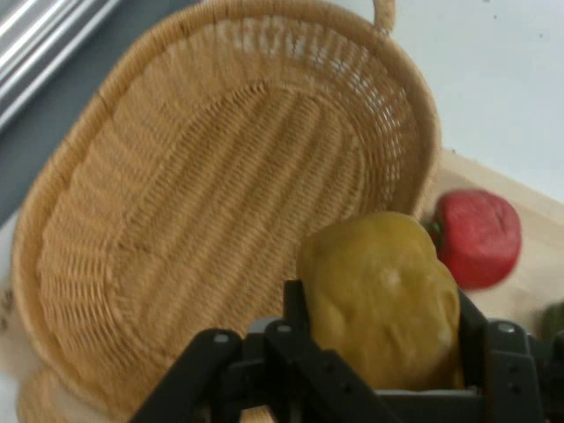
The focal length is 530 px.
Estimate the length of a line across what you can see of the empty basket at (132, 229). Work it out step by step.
Real size ≈ 34.5 cm
Opposite edges: (22, 316), (390, 39)
Size in pixels = √((390 - 22)² + (316 - 39)²) = 461 px
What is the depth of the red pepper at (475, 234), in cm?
40.7
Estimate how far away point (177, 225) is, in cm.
45.3
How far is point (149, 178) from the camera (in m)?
0.466
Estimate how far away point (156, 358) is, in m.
0.414
